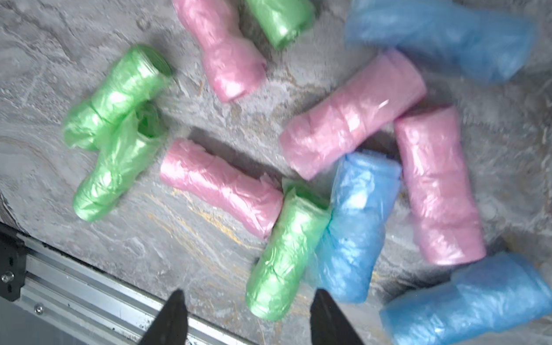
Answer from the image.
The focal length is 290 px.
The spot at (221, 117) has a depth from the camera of 25.2 cm.
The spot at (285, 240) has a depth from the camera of 23.1 cm.
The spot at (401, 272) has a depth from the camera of 25.6 cm.
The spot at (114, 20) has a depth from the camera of 24.9 cm.
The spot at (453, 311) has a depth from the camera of 22.3 cm.
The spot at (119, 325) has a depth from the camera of 32.7 cm.
